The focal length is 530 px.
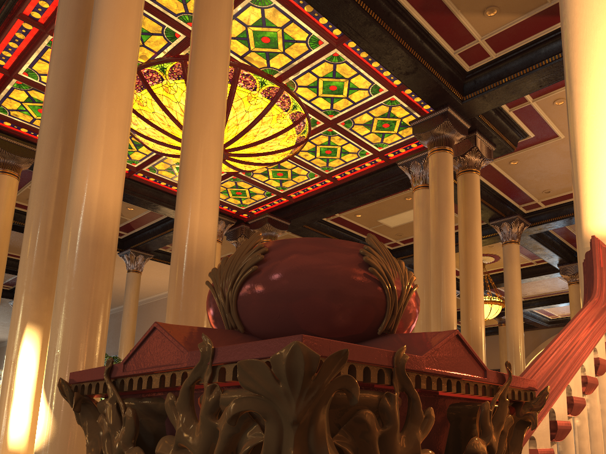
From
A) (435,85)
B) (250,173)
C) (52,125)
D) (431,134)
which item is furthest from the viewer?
(250,173)

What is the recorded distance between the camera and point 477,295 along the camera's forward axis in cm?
762

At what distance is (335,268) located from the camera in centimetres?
62

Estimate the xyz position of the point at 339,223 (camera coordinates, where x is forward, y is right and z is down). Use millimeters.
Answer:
(12720, 867, -69)

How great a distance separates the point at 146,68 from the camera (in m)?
7.73

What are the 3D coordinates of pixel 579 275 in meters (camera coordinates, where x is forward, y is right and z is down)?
(2.12, 1.15, 0.19)

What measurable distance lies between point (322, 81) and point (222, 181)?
367 cm

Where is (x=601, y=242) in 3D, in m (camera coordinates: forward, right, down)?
(1.91, 1.10, 0.05)

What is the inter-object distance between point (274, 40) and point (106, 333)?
477cm

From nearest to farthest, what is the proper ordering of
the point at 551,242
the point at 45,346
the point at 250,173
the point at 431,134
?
1. the point at 45,346
2. the point at 431,134
3. the point at 250,173
4. the point at 551,242

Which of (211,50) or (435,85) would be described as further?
(435,85)

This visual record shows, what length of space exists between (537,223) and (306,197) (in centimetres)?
512

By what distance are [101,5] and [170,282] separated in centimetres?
210

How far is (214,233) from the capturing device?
4504 mm

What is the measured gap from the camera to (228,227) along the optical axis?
1186 cm

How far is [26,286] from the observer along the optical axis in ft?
13.9

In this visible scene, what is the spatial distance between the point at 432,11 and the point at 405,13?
0.32 meters

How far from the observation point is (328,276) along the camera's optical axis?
614mm

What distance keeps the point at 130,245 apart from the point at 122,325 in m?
2.05

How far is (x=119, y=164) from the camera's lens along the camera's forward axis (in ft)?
13.4

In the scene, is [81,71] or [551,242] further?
[551,242]

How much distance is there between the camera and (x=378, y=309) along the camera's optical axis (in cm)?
63

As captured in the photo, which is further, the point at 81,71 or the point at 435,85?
the point at 435,85
